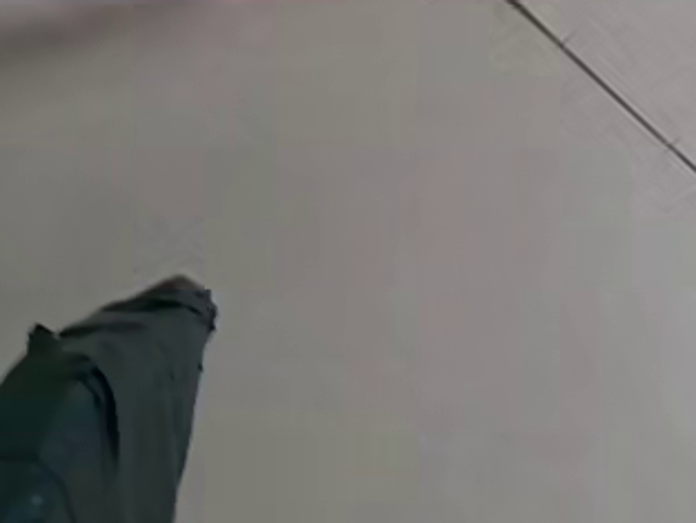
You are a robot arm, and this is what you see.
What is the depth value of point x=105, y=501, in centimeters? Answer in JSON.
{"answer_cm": 7.3}
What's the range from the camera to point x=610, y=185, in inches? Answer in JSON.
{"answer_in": 7.3}
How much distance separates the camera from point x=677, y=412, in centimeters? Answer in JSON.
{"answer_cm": 16.3}
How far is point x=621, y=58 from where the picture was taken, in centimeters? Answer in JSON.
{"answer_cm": 20.1}
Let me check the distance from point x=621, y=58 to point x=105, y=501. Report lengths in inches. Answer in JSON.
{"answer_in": 6.6}
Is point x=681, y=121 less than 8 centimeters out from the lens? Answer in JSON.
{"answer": false}
